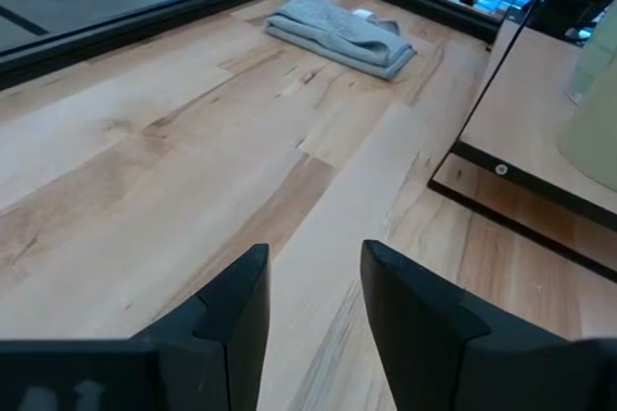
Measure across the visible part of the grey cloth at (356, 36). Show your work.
Physical size ≈ 16.3 cm
Edges: (282, 6), (409, 58)
Size in the image = √((409 − 282)² + (58 − 6)²) = 137 px
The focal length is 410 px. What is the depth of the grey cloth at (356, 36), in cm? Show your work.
Depth = focal length × physical size ÷ size in the image = 410 × 16.3 ÷ 137 = 48.8 cm
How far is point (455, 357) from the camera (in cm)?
6.1
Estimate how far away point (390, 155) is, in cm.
33.5
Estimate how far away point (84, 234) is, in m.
0.214
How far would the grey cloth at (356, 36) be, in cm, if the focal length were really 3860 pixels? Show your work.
Depth = focal length × physical size ÷ size in the image = 3860 × 16.3 ÷ 137 = 459.3 cm
